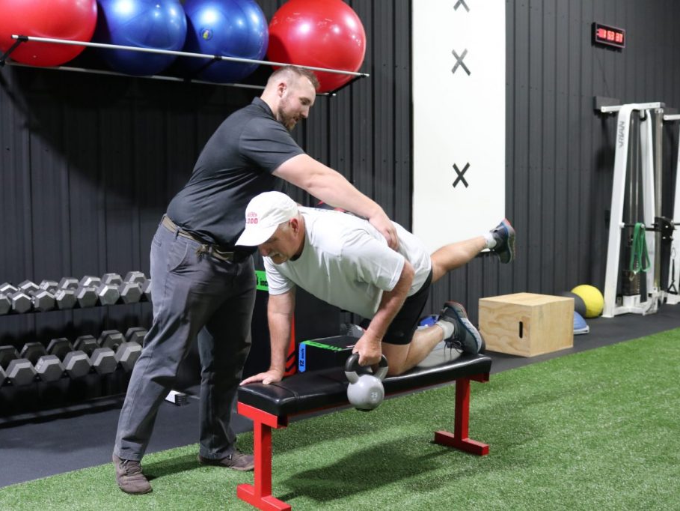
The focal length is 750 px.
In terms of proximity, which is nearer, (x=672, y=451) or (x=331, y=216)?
(x=331, y=216)

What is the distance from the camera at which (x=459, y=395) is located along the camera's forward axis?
2963mm

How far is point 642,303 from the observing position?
6.61 m

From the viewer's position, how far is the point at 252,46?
3623 mm

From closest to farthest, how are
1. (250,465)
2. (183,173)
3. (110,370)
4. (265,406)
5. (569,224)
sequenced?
1. (265,406)
2. (250,465)
3. (110,370)
4. (183,173)
5. (569,224)

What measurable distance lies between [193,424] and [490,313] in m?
2.46

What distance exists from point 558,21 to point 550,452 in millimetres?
4624

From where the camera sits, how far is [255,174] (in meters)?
2.56

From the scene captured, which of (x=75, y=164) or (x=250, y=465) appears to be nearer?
(x=250, y=465)

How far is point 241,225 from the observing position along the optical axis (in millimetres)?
2573

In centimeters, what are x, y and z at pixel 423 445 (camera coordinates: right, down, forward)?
(34, 78, 304)

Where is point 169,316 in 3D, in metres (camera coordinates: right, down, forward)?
(-0.58, 0.21, 2.54)

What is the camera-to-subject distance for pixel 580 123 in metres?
6.73

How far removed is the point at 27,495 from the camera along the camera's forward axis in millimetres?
2535

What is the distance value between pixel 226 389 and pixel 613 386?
2.20 meters

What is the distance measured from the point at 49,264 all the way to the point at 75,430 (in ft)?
2.80

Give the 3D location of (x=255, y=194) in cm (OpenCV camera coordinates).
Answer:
(-29, -21, 257)

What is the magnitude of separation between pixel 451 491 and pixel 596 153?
5.15 m

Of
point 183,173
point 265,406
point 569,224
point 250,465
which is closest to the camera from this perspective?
point 265,406

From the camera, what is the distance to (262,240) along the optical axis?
219cm

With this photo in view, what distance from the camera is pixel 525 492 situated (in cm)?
251

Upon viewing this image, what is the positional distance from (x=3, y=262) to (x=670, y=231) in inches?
217

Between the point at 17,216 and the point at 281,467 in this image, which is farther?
the point at 17,216
